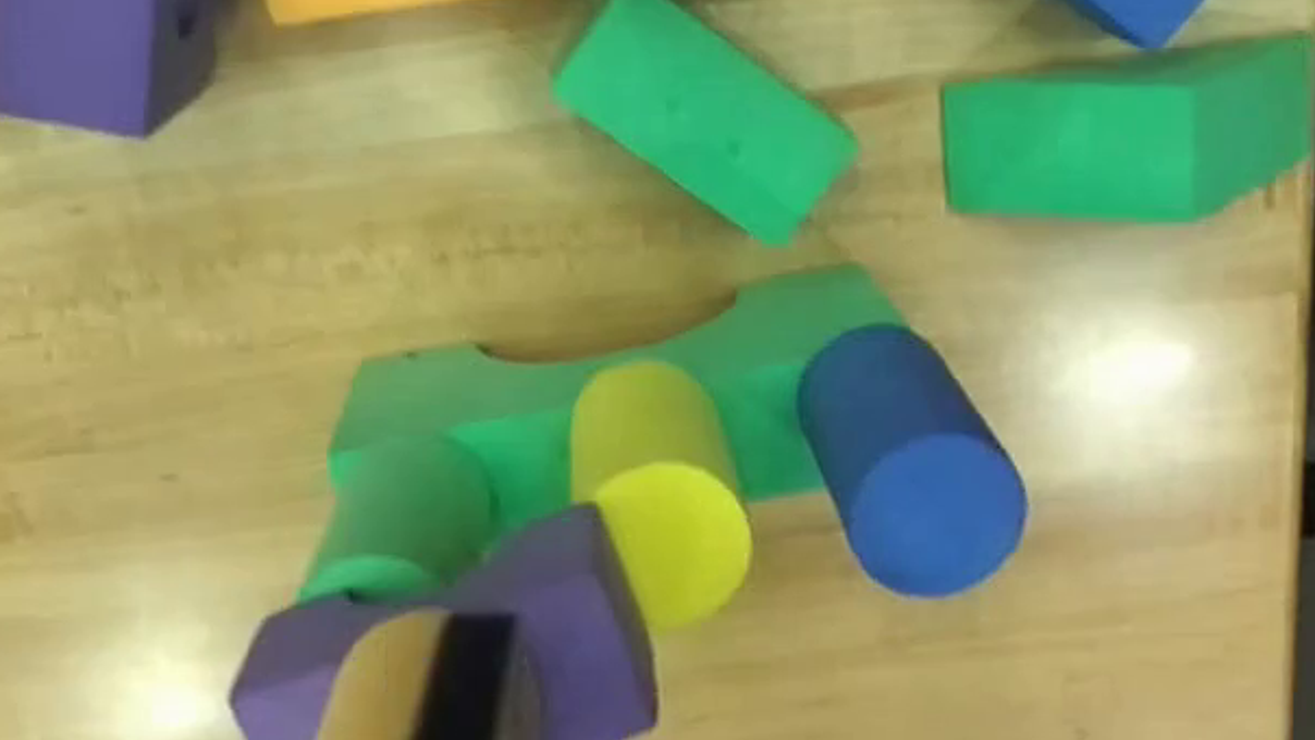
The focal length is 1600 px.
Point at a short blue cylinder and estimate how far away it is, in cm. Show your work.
Pixel: (922, 475)
Edge pixels: (833, 497), (983, 422)
Size in the image = sqrt((983 - 833)**2 + (497 - 422)**2) = 168 px
True size ~ 3.5 cm
Distance = focal length * true size / size in the image = 1600 * 3.5 / 168 = 33.3 cm
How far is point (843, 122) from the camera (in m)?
0.450
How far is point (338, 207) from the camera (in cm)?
45.0
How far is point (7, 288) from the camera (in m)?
0.452
